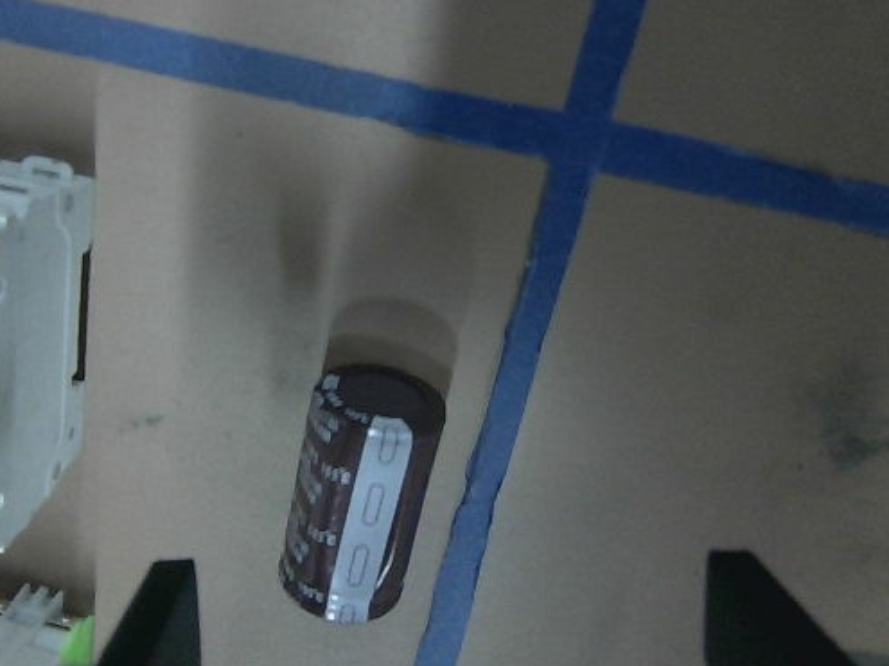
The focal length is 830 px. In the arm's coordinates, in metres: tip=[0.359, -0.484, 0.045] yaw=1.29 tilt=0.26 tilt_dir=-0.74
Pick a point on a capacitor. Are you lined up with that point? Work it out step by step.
Capacitor: pixel (372, 426)
Going straight down, the gripper lands at: (453, 448)
Gap right in the picture ≈ -0.017 m
Gap up in the picture ≈ 0.021 m
Picture right, in the arm's axes = (cos(yaw), sin(yaw)) = (cos(1.29), sin(1.29)) = (0.277, 0.961)
Picture up, in the arm's axes = (-sin(yaw), cos(yaw)) = (-0.961, 0.277)
Move = gap right × picture right + gap up × picture up = -0.017 × (0.277, 0.961) + 0.021 × (-0.961, 0.277) = (-0.025, -0.011) m
New position = tip + move = (0.359, -0.484) + (-0.025, -0.011) = (0.334, -0.495) m
Length of the move = √((-0.025)² + (-0.011)²) = 0.027 m
Lined up (within 0.02 m)? 0.027 ≥ 0.02, so no
